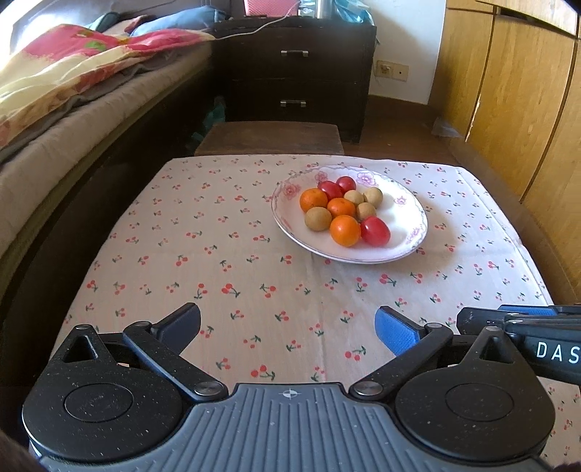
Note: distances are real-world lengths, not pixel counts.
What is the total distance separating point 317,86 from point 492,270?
861mm

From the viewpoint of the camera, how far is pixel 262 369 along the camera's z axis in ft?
0.677

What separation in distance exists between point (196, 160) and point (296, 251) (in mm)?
281

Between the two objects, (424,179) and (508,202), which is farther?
(508,202)

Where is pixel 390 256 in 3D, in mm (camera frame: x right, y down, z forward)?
(109, 11, 280)

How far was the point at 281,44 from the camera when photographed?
74.4cm

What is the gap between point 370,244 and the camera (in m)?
0.291

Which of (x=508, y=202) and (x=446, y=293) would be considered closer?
(x=446, y=293)

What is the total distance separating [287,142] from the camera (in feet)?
1.609

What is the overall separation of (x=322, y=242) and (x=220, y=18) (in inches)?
38.73

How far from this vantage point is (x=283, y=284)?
267 mm

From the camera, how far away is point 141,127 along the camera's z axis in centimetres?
41.8

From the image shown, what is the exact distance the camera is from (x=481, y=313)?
0.133 meters

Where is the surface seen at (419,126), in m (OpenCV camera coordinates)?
(0.703, -0.645, 1.252)

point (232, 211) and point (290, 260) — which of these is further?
point (232, 211)

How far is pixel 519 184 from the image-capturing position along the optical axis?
62.7 centimetres

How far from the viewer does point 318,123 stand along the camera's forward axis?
561mm

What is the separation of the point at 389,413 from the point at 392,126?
1404mm

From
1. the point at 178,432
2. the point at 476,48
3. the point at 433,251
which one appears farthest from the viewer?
the point at 476,48

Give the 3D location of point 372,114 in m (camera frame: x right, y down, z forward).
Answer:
(0.432, -0.683, 1.259)

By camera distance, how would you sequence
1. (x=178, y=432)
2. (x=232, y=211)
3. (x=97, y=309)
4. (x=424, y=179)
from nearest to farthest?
(x=178, y=432) → (x=97, y=309) → (x=232, y=211) → (x=424, y=179)

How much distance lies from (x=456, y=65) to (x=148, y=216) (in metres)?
1.331

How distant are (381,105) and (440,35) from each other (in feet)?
1.766
